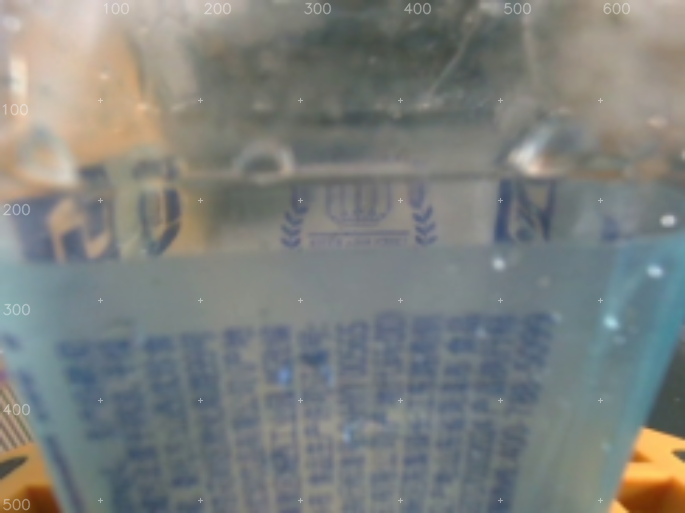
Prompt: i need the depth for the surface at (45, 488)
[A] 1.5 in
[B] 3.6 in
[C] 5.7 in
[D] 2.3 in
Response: D

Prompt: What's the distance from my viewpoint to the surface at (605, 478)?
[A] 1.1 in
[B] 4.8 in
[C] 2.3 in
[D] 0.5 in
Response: C

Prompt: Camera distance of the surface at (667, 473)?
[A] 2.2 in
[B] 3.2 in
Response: A

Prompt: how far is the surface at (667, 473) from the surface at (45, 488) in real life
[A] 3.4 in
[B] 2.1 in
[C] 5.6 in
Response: A

